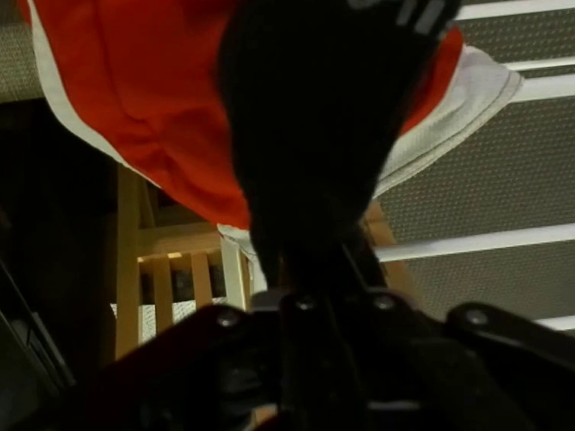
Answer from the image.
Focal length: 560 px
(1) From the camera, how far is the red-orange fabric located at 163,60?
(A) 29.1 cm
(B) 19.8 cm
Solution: B
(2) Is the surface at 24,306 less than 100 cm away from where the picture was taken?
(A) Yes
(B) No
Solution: A
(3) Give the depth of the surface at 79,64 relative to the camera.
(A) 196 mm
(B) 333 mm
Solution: A
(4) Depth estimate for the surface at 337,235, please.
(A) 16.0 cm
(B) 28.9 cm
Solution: A
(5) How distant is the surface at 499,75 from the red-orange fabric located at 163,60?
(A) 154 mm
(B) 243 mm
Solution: A
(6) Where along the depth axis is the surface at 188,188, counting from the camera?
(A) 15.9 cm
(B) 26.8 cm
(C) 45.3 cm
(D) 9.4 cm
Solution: B
